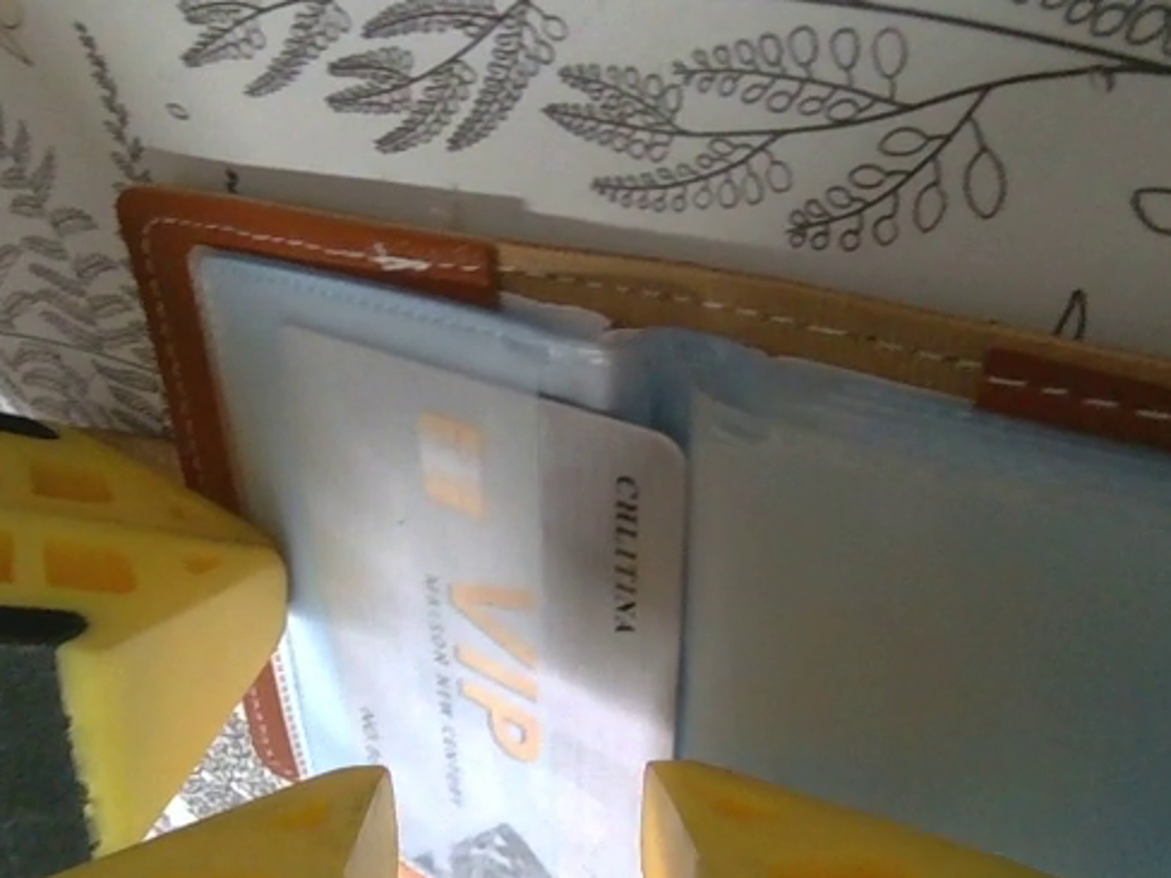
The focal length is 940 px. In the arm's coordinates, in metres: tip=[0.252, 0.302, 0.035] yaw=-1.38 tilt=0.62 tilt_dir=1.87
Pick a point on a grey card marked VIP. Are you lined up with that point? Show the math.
Grey card marked VIP: at (507, 593)
Where the gripper would land if lowered straight down: (596, 714)
Gap right in the image ≈ -0.012 m
Gap up in the image ≈ 0.011 m
Image right, in the arm's axes = (cos(yaw), sin(yaw)) = (cos(-1.38), sin(-1.38)) = (0.190, -0.982)
Image up, in the arm's axes = (-sin(yaw), cos(yaw)) = (0.982, 0.190)
Move = gap right * image right + gap up * image up = -0.012 * (0.190, -0.982) + 0.011 * (0.982, 0.190) = (0.009, 0.014) m
Goal = tip + move = (0.252, 0.302) + (0.009, 0.014) = (0.261, 0.316) m
Distance to move = sqrt(0.009^2 + 0.014^2) = 0.017 m
Lined up (within 0.02 m)? 0.017 < 0.02, so yes
